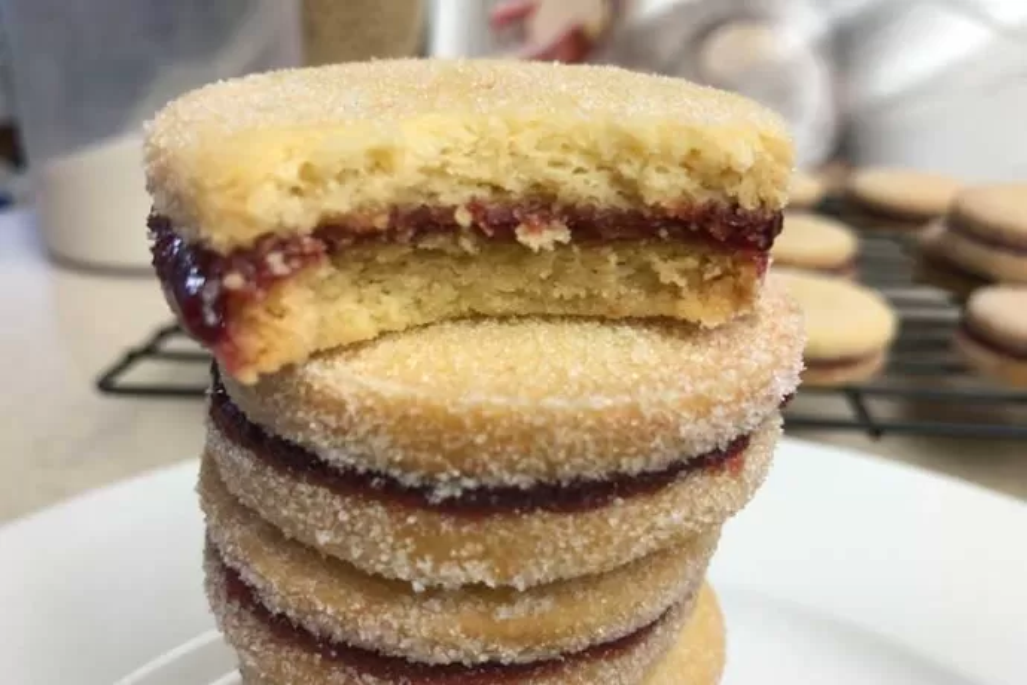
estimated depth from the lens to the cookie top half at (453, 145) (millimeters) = 153
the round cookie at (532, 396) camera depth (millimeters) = 147
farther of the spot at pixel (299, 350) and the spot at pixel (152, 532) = spot at pixel (152, 532)
